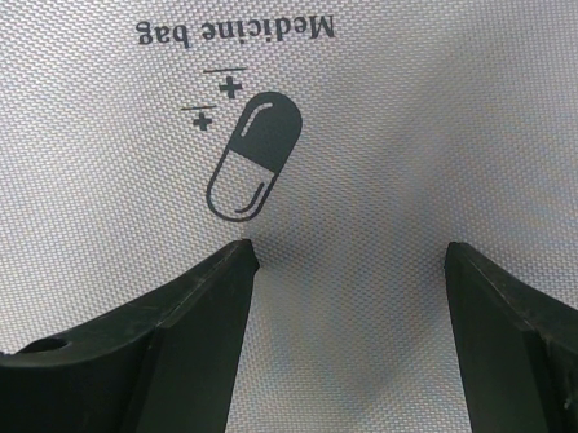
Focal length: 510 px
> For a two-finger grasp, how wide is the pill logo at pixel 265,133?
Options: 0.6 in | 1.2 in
0.6 in
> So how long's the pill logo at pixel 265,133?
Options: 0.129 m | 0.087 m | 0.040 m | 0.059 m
0.040 m
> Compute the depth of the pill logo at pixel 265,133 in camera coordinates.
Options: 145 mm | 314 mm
145 mm
